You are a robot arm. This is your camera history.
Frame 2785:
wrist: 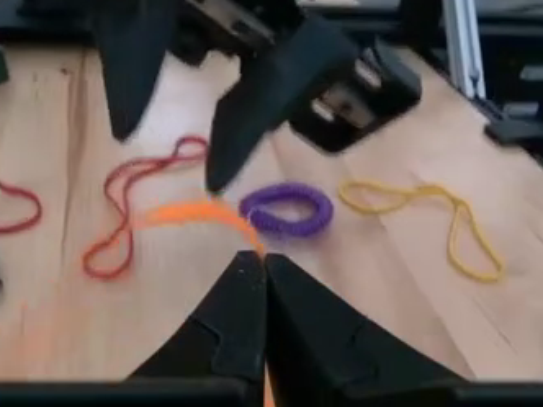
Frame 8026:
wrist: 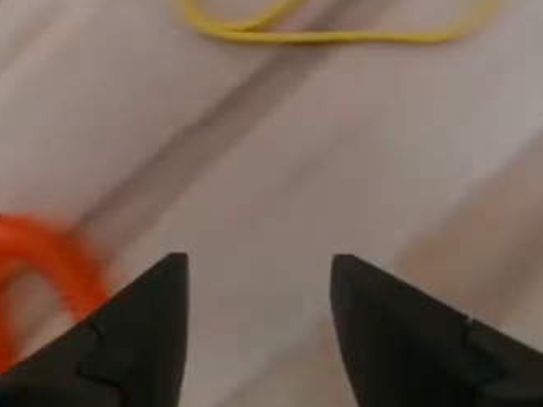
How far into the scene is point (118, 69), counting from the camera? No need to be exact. 5 in
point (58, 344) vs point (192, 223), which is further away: point (192, 223)
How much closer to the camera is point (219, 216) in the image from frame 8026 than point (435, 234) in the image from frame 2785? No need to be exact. 8 in
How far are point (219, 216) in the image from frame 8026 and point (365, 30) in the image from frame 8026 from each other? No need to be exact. 2 in
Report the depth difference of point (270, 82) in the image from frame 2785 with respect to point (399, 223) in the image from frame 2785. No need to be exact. -6 in
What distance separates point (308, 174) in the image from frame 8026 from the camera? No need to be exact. 5 in
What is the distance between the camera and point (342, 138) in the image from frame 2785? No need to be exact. 10 in
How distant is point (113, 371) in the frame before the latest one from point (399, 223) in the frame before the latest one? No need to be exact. 7 in
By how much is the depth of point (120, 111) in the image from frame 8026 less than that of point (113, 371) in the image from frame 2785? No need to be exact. 3 in
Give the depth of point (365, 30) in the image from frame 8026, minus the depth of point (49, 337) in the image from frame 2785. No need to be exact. -4 in
